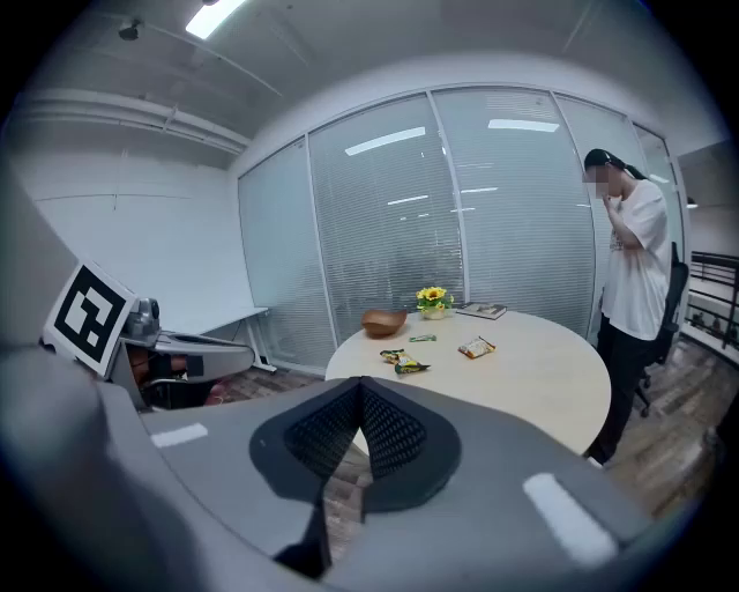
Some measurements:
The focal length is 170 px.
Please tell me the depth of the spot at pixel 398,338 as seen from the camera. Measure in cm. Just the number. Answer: 75.6
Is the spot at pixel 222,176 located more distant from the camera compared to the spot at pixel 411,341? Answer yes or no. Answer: Yes.
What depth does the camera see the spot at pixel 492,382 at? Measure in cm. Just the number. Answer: 37.3
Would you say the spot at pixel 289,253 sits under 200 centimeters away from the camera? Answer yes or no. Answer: Yes.
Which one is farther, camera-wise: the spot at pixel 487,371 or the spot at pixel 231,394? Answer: spot at pixel 231,394
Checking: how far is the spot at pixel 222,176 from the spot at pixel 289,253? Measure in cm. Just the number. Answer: 146.6
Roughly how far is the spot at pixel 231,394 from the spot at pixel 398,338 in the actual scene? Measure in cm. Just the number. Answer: 185.0
